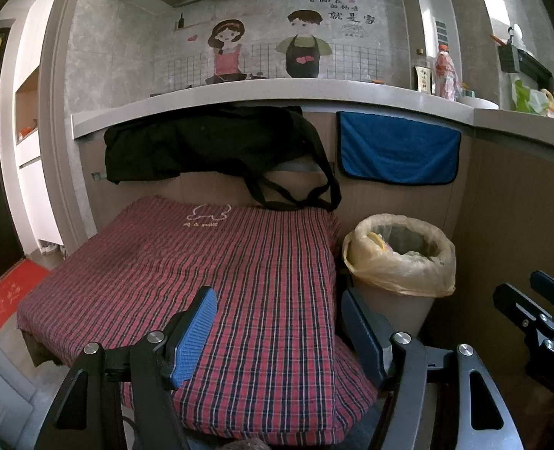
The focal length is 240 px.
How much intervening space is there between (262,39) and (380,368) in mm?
1281

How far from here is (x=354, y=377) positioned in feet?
0.85

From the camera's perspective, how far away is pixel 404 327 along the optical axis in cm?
43.8

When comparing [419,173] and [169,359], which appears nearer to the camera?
[169,359]

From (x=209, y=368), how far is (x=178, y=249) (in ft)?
0.93

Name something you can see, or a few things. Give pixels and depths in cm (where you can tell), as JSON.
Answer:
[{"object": "grey trash bin", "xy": [388, 306], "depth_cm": 41.6}, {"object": "red mat", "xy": [6, 298]}, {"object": "black bag", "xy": [209, 145], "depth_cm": 56.7}, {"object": "yellowish plastic bag", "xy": [400, 268], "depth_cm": 37.3}, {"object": "blue towel", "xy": [400, 149], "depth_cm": 52.2}]

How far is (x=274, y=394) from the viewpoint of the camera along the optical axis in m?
0.19

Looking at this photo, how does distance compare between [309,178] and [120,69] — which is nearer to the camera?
[309,178]

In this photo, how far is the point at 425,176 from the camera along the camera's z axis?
0.54 meters

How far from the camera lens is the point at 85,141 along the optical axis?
2.107 feet

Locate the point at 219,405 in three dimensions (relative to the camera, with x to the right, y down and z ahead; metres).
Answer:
(-0.057, 0.177, 0.176)

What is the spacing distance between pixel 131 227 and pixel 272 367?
0.51 metres

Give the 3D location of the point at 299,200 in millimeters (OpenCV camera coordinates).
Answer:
(61, -67, 631)

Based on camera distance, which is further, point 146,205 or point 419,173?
point 146,205

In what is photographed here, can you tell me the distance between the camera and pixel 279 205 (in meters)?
0.61

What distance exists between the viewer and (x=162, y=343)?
71 mm

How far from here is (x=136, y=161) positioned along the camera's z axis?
608mm

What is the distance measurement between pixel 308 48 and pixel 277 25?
20.7 centimetres
